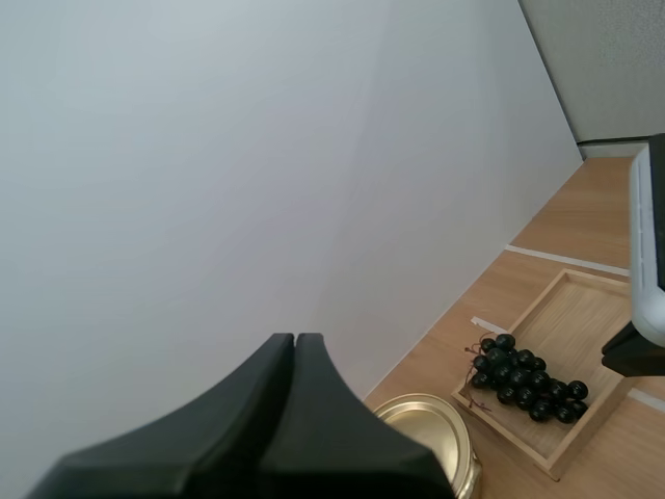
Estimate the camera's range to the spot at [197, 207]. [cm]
Its depth is about 51.7 cm.
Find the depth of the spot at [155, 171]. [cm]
Its depth is about 48.6 cm.
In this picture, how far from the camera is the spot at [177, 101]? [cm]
Looks like 48.1 cm.
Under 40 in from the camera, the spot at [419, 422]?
yes
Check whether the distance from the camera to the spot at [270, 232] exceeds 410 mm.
yes
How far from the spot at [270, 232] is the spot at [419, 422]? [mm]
About 319 mm apart.
